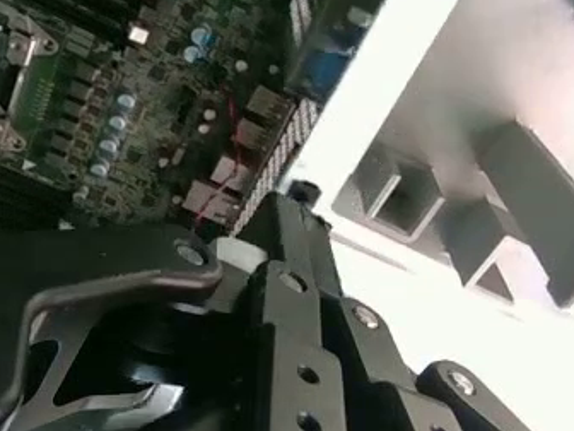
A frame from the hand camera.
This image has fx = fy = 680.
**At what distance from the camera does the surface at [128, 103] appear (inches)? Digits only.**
13.2

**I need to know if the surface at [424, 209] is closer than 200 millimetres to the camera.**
No

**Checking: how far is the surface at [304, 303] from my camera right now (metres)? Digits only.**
0.114

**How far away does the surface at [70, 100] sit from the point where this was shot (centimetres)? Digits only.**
33.5

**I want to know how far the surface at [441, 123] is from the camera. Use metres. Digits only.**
0.366

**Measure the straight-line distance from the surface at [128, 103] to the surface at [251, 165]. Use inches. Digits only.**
2.7

